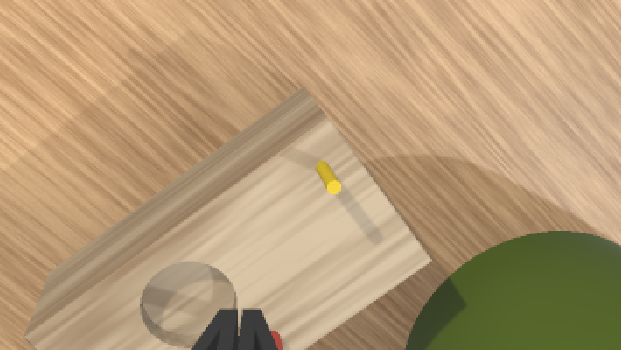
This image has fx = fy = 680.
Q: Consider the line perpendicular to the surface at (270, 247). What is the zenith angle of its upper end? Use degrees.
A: Approximately 0 deg.
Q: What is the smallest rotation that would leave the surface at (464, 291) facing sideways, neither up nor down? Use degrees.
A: Approximately 4 deg.
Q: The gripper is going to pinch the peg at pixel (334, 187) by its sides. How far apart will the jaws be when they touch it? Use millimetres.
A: Approximately 4 mm.
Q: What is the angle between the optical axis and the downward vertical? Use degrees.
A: Approximately 23 deg.
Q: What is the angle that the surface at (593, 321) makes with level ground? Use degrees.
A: Approximately 89 deg.
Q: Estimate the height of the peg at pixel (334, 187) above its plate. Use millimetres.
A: Approximately 17 mm.
